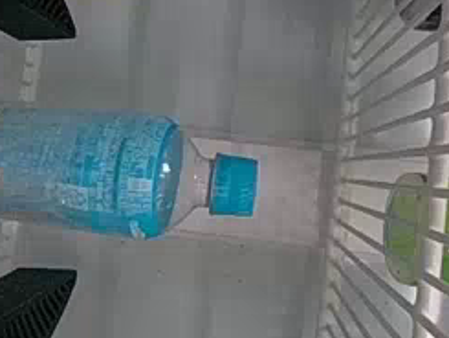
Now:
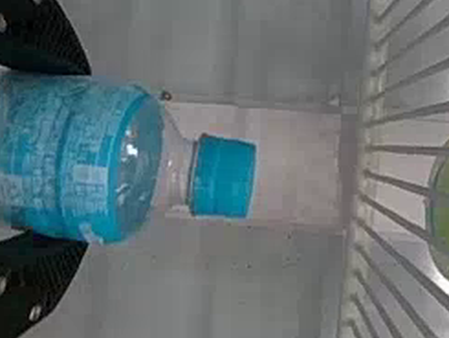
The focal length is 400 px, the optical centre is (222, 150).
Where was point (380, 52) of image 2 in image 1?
[353, 103]
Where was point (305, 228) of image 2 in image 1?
[290, 247]
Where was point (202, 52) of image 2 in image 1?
[207, 95]
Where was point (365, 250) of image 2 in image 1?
[339, 264]
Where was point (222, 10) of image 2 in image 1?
[225, 61]
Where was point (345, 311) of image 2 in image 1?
[323, 318]
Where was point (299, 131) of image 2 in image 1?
[287, 164]
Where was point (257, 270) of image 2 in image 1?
[249, 283]
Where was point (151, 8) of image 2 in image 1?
[164, 57]
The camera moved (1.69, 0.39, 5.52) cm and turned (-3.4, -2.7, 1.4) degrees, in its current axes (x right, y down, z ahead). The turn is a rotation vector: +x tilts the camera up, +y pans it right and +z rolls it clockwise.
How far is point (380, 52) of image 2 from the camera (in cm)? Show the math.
Same point in image 1: (353, 103)
Lens distortion: small
Corrected for the turn = (353, 103) rotated by (3.4, 2.7, -1.4) degrees = (374, 74)
Parallax in y = 74 - 52 = 22 px
Pixels from centre = 74 - 150 = -76 px
Depth = (focal length · move down - pixels from centre · move ahead) / parallax = (400 · 0.39 - (-76) · 5.52) / 22 = (156 - (-419.52)) / 22 = 575.52 / 22 = 26.2 cm
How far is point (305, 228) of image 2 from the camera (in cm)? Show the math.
Same point in image 1: (290, 247)
Lens distortion: small
Corrected for the turn = (290, 247) rotated by (3.4, 2.7, -1.4) degrees = (311, 221)
Parallax in y = 221 - 228 = -7 px, too small to triangulate
Depth by eye ≈ 30.6 cm
